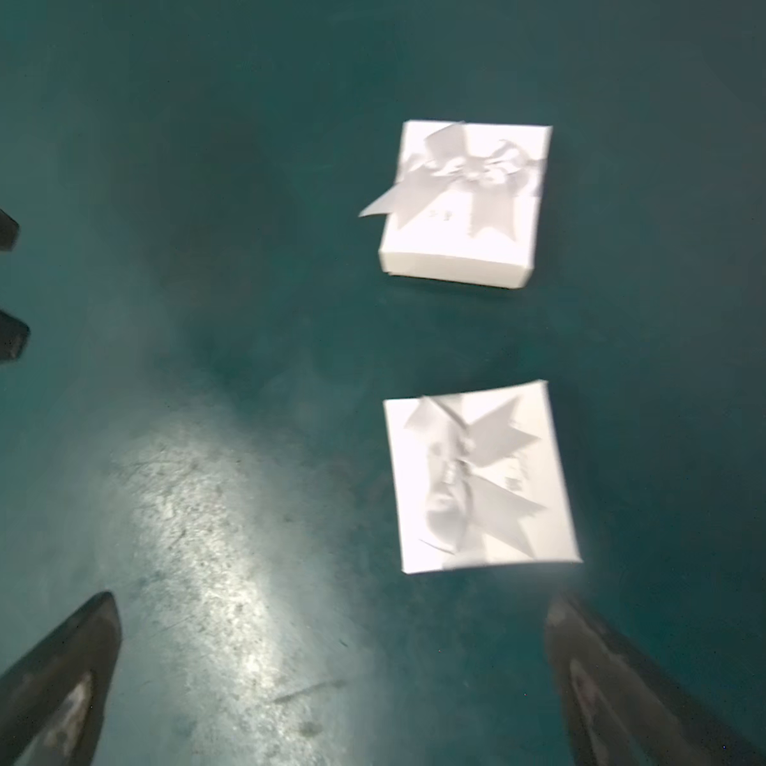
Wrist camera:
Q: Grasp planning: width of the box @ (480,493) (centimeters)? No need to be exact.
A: 8
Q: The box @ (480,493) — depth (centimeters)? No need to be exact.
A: 20
